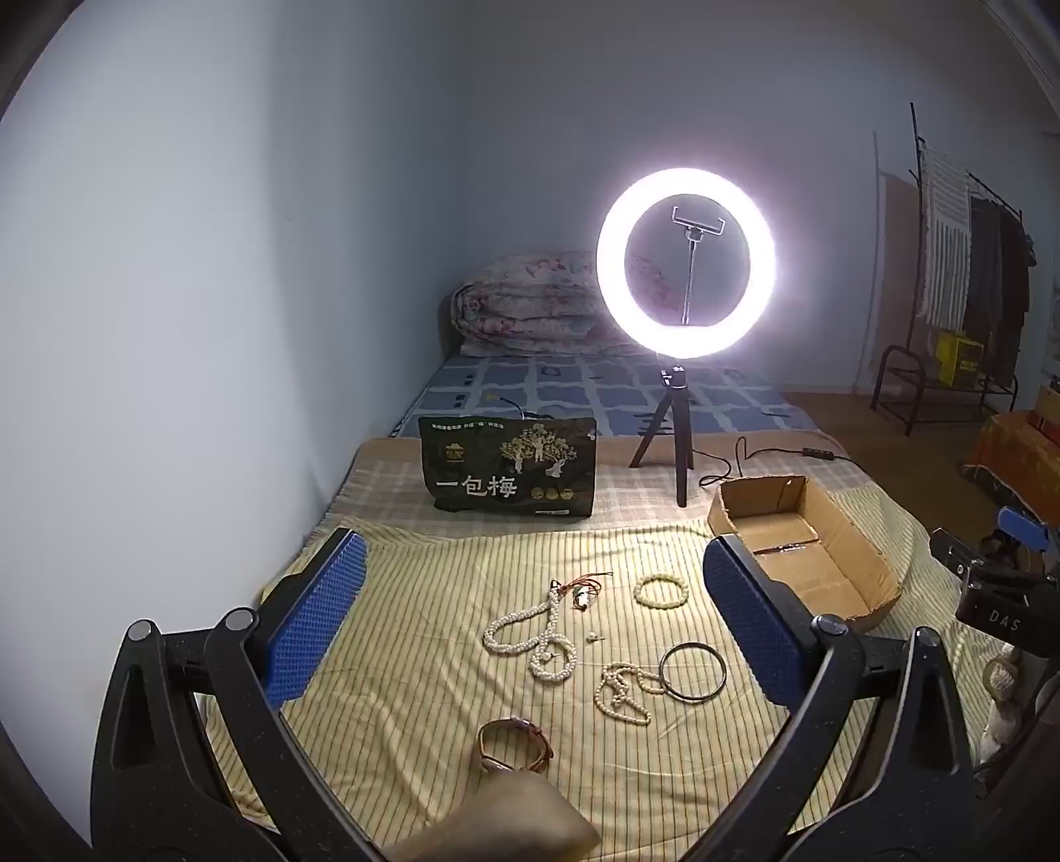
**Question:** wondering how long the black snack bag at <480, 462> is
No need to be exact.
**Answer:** 24 cm

